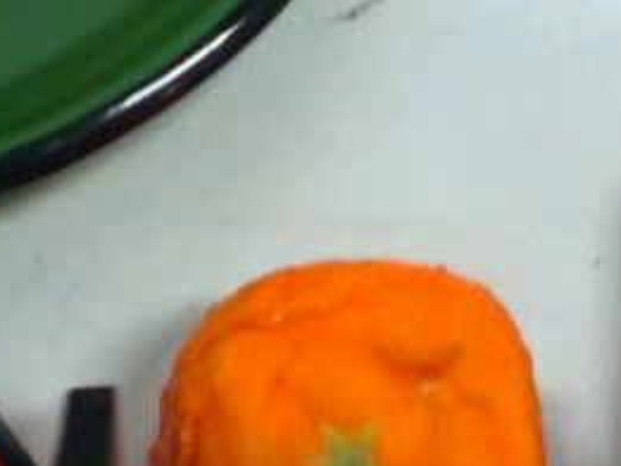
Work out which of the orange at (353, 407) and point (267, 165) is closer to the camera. the orange at (353, 407)
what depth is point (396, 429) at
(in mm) ~206 mm
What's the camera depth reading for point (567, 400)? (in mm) ~257 mm
